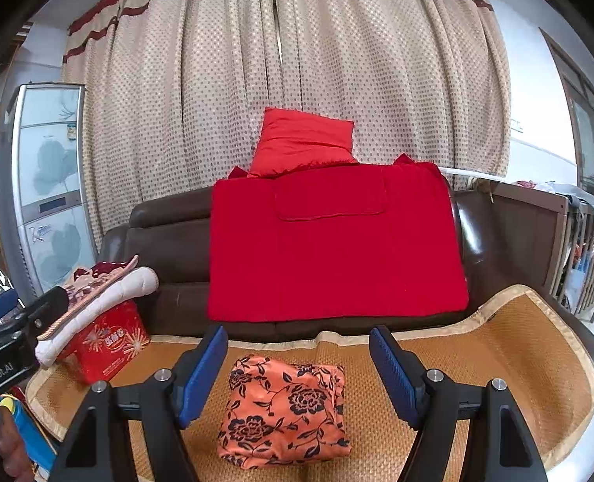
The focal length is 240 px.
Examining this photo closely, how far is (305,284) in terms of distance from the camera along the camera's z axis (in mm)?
695

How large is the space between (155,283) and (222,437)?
1.857ft

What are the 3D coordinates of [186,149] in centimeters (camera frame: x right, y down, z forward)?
(-49.7, -42.3, 95.5)

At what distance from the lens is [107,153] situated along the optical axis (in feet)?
3.054

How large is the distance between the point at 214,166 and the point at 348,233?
0.656 m

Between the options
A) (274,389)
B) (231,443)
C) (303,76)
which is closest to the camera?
(231,443)

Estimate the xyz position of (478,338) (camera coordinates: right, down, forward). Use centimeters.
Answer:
(51.6, 26.2, 49.5)

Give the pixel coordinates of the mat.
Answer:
(507, 337)

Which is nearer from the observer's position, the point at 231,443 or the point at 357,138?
the point at 231,443

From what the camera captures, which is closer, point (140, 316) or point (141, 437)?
point (141, 437)

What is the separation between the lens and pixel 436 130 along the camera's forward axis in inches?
34.72

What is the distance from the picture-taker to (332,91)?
0.962 m

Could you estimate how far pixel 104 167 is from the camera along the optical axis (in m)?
0.956

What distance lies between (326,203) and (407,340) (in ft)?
1.552

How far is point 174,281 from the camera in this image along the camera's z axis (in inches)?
30.67

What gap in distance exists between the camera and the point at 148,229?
33.66 inches

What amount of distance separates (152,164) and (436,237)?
1223 millimetres

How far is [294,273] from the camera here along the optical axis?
0.709m
